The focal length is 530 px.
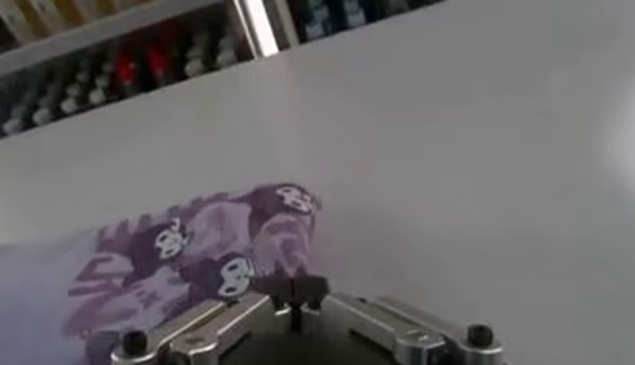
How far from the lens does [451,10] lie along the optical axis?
0.45m

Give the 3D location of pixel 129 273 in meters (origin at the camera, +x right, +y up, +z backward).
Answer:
(-0.106, -0.051, -0.288)

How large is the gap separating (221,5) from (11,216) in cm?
91.3

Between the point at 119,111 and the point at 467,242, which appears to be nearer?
the point at 467,242

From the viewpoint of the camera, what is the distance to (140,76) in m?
1.07

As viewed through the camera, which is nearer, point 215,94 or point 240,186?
point 240,186

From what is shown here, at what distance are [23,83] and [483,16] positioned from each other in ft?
3.94

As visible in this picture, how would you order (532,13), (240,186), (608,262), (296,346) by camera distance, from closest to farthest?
(296,346)
(608,262)
(240,186)
(532,13)

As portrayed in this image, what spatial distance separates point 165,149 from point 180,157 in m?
0.02

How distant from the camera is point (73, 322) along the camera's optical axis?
28.3cm

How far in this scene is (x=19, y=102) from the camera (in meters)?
1.20

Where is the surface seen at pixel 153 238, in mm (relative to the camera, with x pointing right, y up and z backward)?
(-94, -32, -293)

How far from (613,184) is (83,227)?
0.33 m

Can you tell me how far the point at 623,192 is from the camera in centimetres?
26.9

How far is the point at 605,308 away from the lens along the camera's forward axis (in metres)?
0.23

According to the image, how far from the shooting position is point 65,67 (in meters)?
1.25

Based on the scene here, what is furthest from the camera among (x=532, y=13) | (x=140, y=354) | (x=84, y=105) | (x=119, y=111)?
(x=84, y=105)

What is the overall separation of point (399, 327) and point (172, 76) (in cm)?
97.2

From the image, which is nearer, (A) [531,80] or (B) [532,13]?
(A) [531,80]

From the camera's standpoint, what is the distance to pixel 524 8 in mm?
418

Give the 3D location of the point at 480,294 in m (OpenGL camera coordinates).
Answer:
(0.074, -0.051, -0.248)

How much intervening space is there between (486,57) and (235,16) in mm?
580

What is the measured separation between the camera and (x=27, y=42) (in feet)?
3.25
